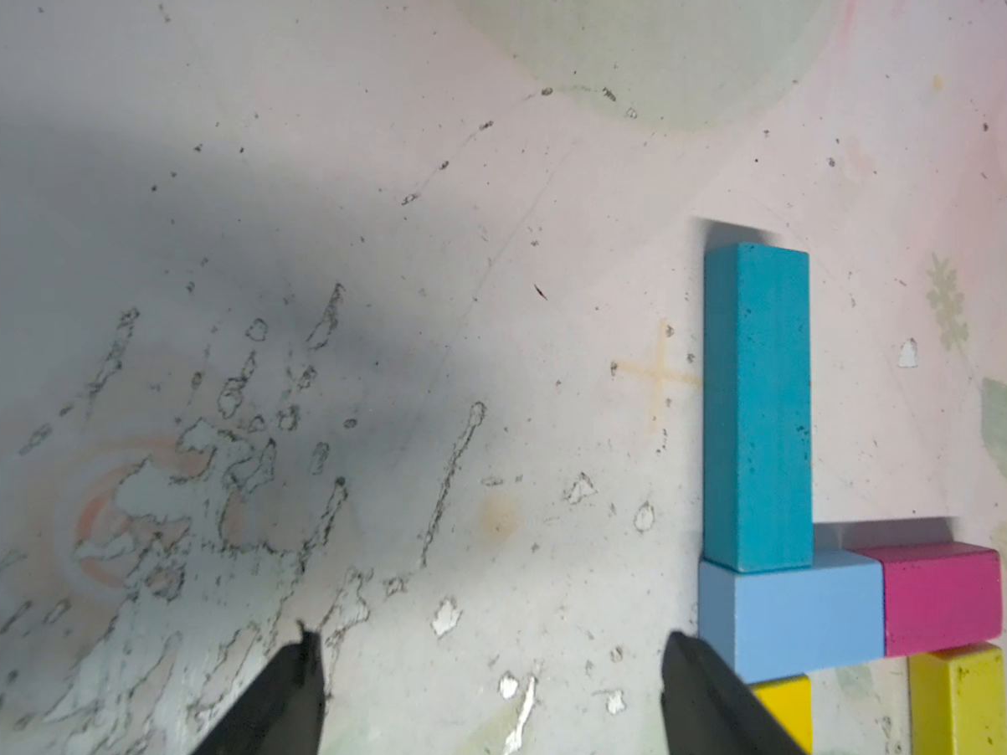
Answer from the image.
| the light blue block near x=757, y=279_width | 3 cm |
| the light blue block near x=757, y=279 camera range | 17 cm |
